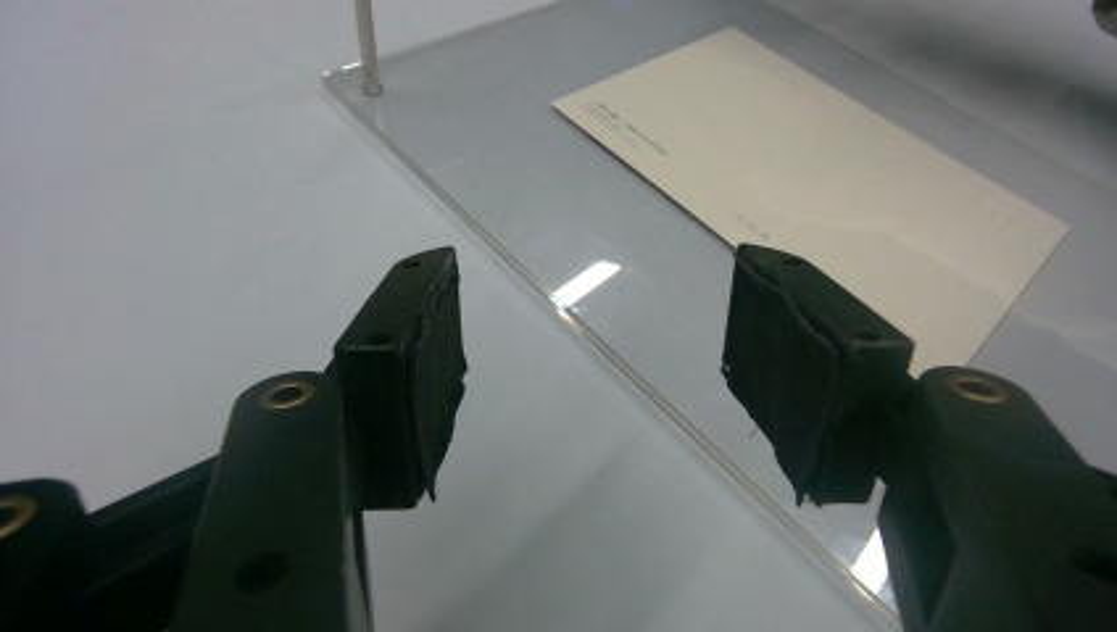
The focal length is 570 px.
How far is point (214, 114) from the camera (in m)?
0.217
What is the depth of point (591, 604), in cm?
13.0
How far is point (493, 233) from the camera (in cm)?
19.7
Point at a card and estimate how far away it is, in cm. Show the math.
Pixel: (820, 185)
Endpoints: (652, 61), (1005, 310)
Apparent span = √((1005 − 652)² + (310 − 61)²) = 432 px
Physical span ≈ 18.3 cm
Depth = focal length × physical span / apparent span = 570 × 18.3 / 432 = 24.1 cm
